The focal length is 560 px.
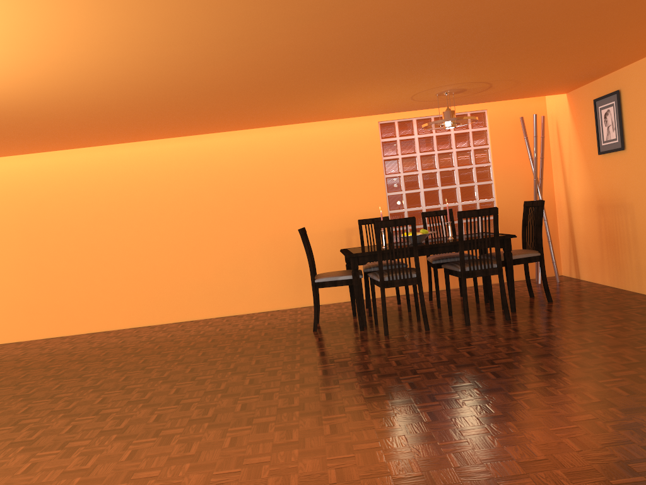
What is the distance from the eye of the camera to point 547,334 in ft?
11.3

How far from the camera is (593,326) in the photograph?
3.50 metres

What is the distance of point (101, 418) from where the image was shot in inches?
111

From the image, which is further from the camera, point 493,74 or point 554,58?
point 493,74

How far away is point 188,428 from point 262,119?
2.76 m

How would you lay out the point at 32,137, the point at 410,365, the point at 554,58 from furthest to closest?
1. the point at 32,137
2. the point at 554,58
3. the point at 410,365

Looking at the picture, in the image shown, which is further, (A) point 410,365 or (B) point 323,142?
(B) point 323,142

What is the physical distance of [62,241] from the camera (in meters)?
5.40

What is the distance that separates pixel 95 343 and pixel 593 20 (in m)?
4.42

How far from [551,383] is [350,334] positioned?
67.8 inches

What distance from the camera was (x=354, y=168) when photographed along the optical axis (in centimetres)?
547

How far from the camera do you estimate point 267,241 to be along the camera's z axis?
17.9ft

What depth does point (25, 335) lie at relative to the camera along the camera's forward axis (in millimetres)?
5430

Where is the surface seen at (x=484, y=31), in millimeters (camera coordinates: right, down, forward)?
(821, -1067, 2838)

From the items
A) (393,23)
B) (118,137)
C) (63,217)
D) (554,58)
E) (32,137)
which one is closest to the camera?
(393,23)

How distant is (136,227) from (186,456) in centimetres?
356

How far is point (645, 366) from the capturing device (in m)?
2.65

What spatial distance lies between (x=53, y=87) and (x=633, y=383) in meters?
3.15

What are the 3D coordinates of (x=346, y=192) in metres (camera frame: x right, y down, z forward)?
(0.23, -0.49, 5.48)

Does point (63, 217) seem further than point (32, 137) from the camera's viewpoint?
Yes

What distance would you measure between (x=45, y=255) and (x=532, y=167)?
15.5ft

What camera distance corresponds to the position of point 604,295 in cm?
439

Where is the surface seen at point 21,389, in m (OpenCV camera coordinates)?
(-1.93, 0.94, 3.58)
